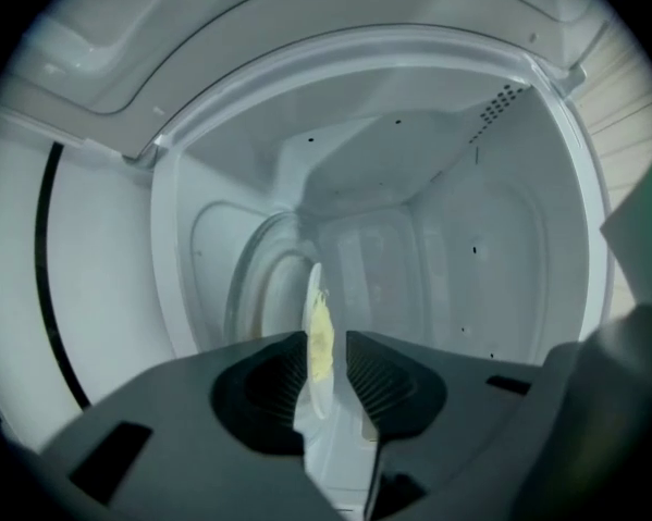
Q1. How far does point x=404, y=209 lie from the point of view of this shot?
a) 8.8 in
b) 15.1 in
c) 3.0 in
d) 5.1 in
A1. a

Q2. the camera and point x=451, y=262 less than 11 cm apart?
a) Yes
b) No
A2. b

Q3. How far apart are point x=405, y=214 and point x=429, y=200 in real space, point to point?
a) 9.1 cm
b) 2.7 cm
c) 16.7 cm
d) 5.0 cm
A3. d

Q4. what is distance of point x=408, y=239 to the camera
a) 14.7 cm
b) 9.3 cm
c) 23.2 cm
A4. c

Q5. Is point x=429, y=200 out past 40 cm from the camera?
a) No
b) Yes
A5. a

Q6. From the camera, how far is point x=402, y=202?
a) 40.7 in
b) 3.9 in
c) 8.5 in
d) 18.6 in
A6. c

